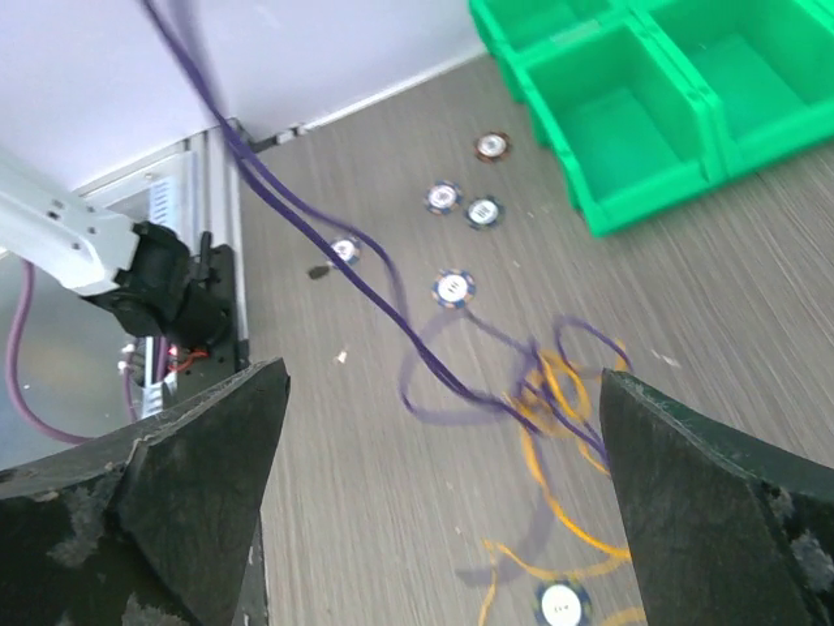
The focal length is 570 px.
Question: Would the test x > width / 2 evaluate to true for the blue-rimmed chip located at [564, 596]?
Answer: yes

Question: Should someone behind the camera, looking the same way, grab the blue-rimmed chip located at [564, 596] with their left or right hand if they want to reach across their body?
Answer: left

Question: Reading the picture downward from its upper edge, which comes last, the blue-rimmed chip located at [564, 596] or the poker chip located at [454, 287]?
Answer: the blue-rimmed chip

